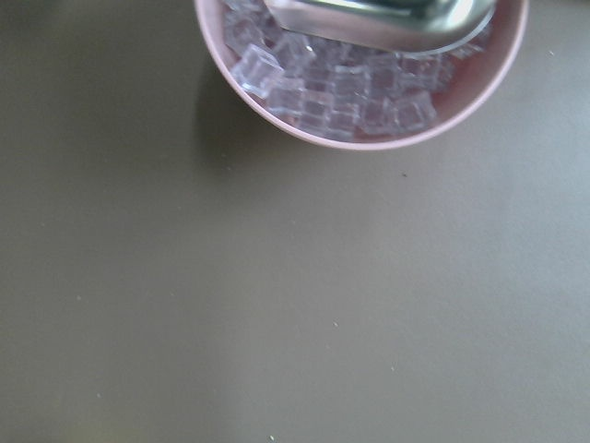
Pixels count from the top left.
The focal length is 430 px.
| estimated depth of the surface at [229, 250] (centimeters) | 33.5 |
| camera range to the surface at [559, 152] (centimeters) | 35.8 |
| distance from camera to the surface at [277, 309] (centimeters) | 33.6 |
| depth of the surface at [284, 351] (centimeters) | 33.5 |
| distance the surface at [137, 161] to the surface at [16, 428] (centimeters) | 22.1 |
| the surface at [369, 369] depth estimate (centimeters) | 34.0 |
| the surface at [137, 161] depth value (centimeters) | 33.1 |
